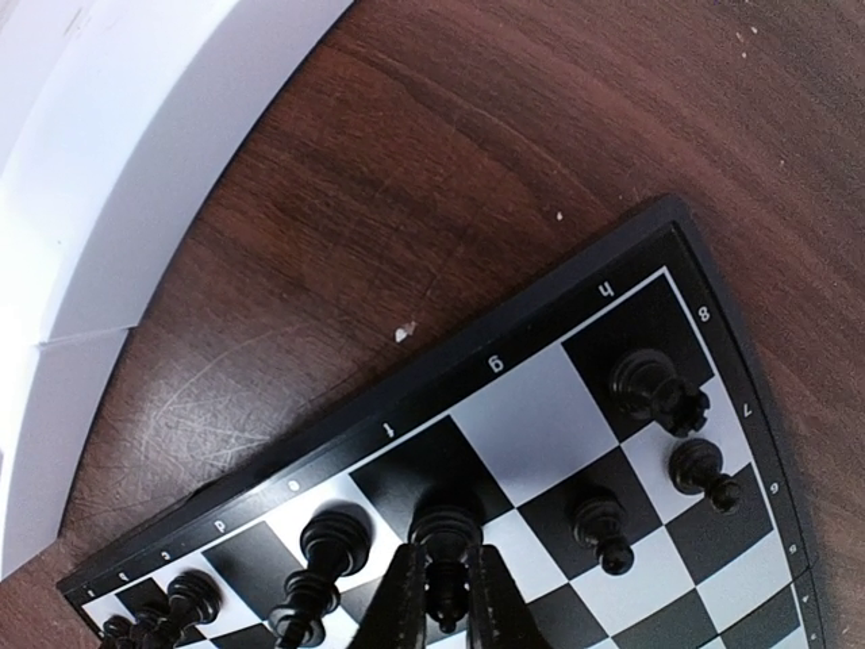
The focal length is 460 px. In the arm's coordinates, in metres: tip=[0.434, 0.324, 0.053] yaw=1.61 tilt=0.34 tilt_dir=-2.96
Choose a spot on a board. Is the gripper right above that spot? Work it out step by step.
Board: at (506, 415)
Going straight down, the gripper lands at: (446, 566)
Error right in the picture ≈ 0.014 m
Error up in the picture ≈ 0.030 m
Picture right, in the arm's axes = (cos(yaw), sin(yaw)) = (cos(1.61), sin(1.61)) = (-0.039, 0.999)
Picture up, in the arm's axes = (-sin(yaw), cos(yaw)) = (-0.999, -0.039)
Move = error right * picture right + error up * picture up = 0.014 * (-0.039, 0.999) + 0.030 * (-0.999, -0.039) = (-0.031, 0.013) m
New position = tip + move = (0.434, 0.324) + (-0.031, 0.013) = (0.403, 0.337) m
Distance to move = sqrt((-0.031)^2 + 0.013^2) = 0.034 m
Lined up (within 0.02 m)? 0.034 >= 0.02, so no
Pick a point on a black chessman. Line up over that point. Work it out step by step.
Black chessman: at (646, 386)
Going straight down, the gripper lands at: (446, 566)
Error right in the picture ≈ 0.046 m
Error up in the picture ≈ 0.039 m
Picture right, in the arm's axes = (cos(yaw), sin(yaw)) = (cos(1.61), sin(1.61)) = (-0.039, 0.999)
Picture up, in the arm's axes = (-sin(yaw), cos(yaw)) = (-0.999, -0.039)
Move = error right * picture right + error up * picture up = 0.046 * (-0.039, 0.999) + 0.039 * (-0.999, -0.039) = (-0.041, 0.044) m
New position = tip + move = (0.434, 0.324) + (-0.041, 0.044) = (0.393, 0.368) m
Distance to move = sqrt((-0.041)^2 + 0.044^2) = 0.060 m
Already lined up (within 0.02 m)? 0.060 >= 0.02, so no
